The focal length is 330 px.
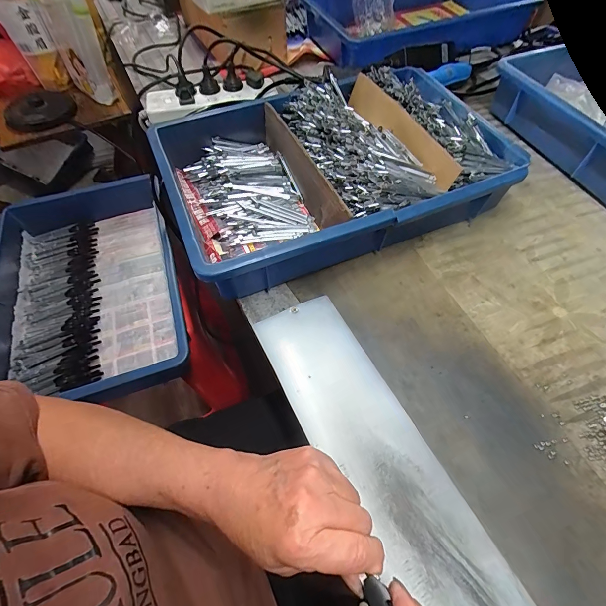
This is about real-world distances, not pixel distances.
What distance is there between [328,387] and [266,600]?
194 mm

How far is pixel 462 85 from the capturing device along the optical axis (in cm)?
60.8

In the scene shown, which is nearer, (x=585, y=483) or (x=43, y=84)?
(x=585, y=483)

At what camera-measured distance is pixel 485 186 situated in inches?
15.10

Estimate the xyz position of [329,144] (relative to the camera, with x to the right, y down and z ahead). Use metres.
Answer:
(0.035, -0.208, 0.436)

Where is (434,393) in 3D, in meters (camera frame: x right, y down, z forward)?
(0.132, 0.091, 0.334)

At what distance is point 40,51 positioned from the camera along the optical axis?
27.54 inches

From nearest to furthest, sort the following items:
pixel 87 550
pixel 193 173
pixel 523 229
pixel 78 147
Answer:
pixel 87 550
pixel 523 229
pixel 193 173
pixel 78 147

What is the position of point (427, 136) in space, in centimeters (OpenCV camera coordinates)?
(16.0, -21.4, 42.7)

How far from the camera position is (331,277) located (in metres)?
0.405

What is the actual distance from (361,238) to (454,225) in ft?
0.526

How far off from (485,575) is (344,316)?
0.247 meters

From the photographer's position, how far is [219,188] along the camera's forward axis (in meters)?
0.455

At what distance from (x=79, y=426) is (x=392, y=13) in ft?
2.799

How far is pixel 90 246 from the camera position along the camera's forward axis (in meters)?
0.631

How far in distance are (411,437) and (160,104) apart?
60.5 centimetres

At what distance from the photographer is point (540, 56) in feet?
1.709

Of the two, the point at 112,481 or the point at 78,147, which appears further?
the point at 78,147

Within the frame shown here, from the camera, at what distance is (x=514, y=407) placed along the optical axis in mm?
324

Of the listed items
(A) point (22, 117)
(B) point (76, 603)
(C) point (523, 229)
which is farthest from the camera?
(A) point (22, 117)

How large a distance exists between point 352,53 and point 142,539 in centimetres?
73.4

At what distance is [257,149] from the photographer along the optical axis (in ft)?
1.650
